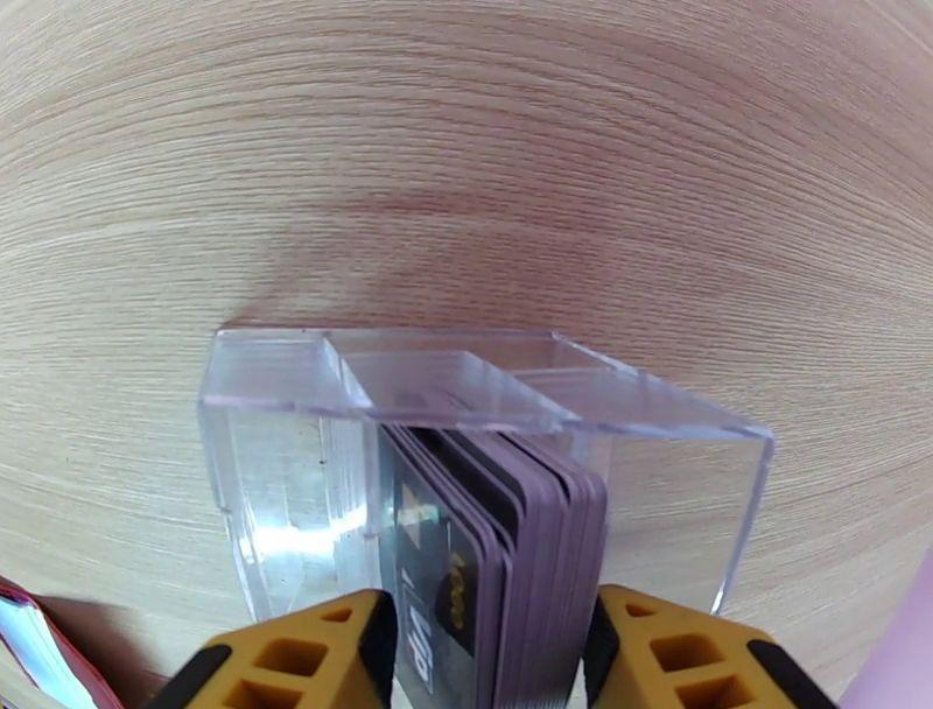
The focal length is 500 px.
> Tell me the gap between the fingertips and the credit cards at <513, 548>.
3.4 cm
